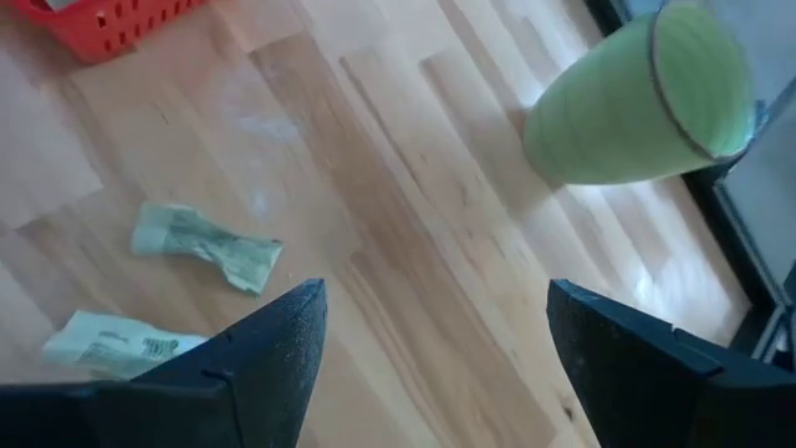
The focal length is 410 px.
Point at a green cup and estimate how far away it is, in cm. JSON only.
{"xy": [642, 116], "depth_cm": 19.3}
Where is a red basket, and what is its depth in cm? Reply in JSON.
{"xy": [97, 25], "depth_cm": 14.8}
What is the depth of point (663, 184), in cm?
34.5
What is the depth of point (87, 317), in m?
0.163
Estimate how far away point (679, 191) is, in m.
0.354
